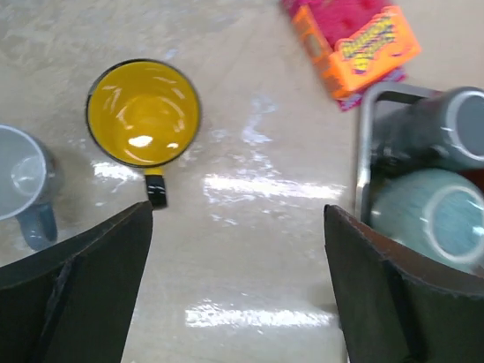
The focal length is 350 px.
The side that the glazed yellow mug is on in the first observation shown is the left.
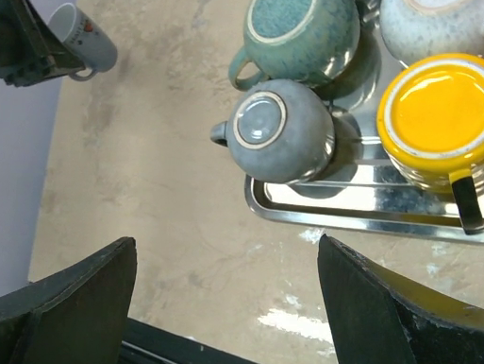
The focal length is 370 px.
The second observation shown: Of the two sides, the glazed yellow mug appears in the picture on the right.
